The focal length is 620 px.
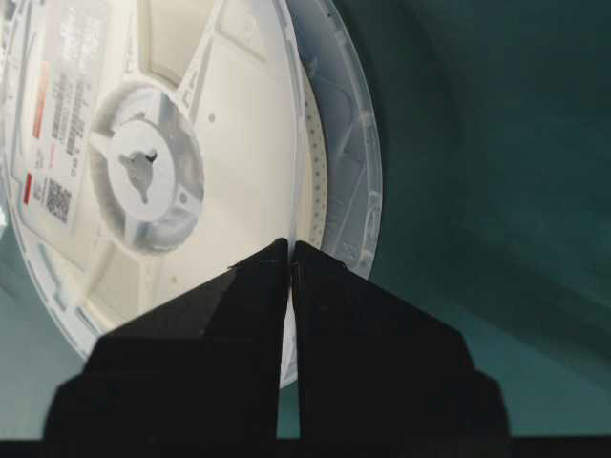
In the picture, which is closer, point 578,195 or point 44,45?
point 578,195

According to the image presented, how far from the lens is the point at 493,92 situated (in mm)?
139

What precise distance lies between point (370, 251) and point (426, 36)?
0.202 ft

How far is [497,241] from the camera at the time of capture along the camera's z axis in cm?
14.7

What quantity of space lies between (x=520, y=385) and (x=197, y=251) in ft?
0.34

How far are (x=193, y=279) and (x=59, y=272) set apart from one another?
0.08 metres

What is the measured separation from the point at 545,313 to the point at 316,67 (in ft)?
0.29

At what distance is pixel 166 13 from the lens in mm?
188

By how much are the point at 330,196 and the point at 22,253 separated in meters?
0.15

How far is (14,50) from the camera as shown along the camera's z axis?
0.23 m

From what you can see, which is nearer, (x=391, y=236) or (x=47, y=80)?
(x=391, y=236)

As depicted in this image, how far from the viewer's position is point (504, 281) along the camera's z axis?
149mm

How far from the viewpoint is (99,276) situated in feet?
0.75

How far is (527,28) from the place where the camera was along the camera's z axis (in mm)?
133

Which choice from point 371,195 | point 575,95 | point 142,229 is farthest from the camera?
point 142,229

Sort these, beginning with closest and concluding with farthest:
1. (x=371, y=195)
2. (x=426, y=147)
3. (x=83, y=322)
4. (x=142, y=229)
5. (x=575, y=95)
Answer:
(x=575, y=95) → (x=426, y=147) → (x=371, y=195) → (x=142, y=229) → (x=83, y=322)

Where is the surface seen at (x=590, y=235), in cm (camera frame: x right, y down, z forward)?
(6.3, 0.0, 13.5)

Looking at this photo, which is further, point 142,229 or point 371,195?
point 142,229

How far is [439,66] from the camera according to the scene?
146 millimetres

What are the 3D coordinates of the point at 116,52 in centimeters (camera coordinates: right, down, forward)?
(-5.9, -5.9, 19.7)

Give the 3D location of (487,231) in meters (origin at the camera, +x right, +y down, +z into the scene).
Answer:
(0.044, -0.001, 0.148)

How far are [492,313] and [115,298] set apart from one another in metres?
0.14

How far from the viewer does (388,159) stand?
0.17m
